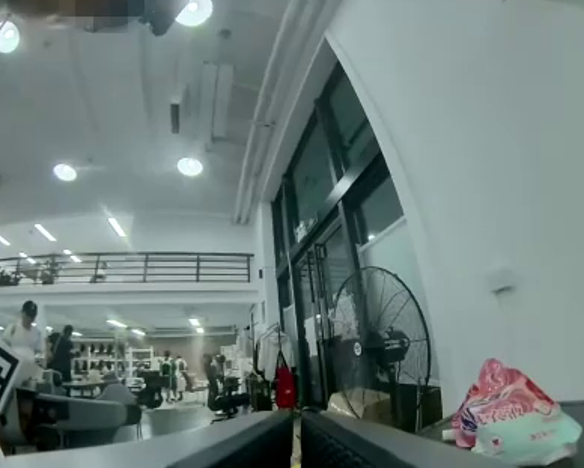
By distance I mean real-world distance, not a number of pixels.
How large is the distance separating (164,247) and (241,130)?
3.34 metres

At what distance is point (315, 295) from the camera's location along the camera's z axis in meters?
2.91

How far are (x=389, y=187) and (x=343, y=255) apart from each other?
2.866 feet

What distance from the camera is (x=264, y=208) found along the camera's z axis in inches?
222.49

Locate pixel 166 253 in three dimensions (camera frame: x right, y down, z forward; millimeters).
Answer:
(-3101, 367, 5316)

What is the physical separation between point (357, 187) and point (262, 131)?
2.69 metres

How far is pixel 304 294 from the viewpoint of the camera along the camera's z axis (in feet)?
11.55

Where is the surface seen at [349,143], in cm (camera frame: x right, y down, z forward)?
(70.7, -115.4, 286.6)

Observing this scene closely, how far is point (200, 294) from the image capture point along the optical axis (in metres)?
5.08

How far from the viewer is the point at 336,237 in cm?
273.6

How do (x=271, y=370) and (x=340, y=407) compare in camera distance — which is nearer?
(x=340, y=407)

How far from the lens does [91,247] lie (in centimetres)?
497.9

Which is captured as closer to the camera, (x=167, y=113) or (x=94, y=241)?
(x=167, y=113)

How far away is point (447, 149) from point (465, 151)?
0.356 ft

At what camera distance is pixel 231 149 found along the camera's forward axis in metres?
4.98

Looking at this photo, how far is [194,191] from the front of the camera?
5708 millimetres

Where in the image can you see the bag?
(512, 419)
